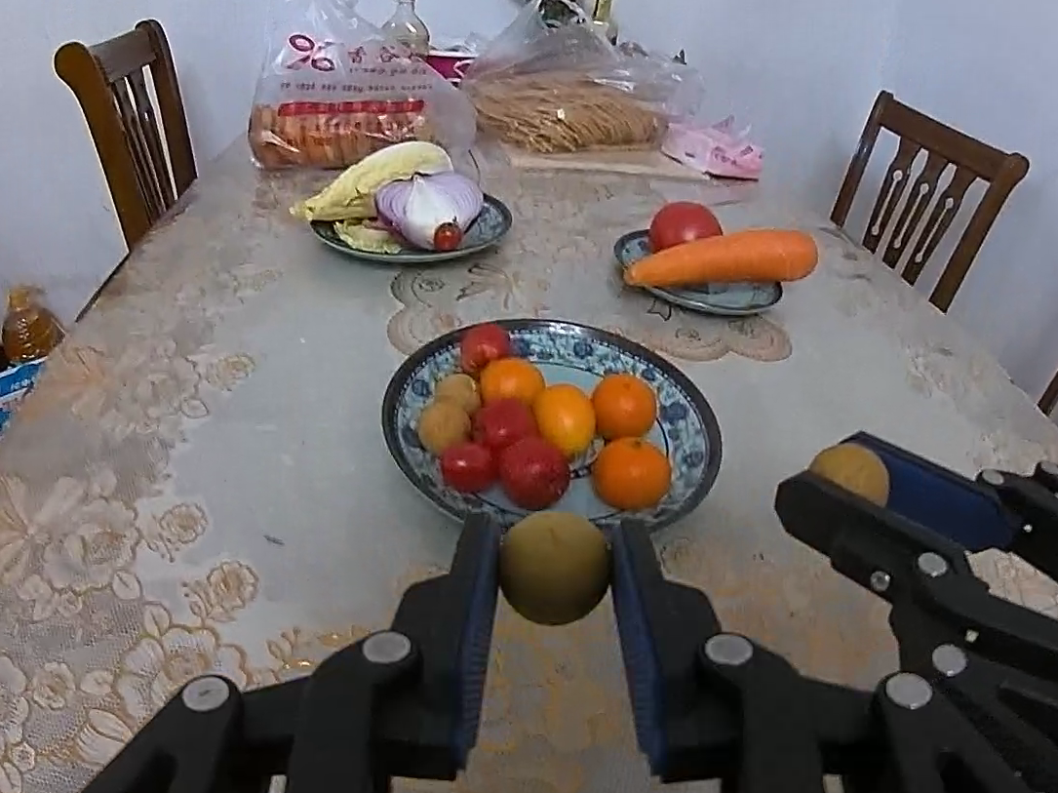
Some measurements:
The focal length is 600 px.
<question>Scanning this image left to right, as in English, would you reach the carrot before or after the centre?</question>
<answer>after</answer>
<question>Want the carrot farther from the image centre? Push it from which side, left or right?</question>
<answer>left</answer>
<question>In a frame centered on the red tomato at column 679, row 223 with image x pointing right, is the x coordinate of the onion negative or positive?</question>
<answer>negative</answer>
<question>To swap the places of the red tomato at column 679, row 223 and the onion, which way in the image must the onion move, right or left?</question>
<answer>right</answer>
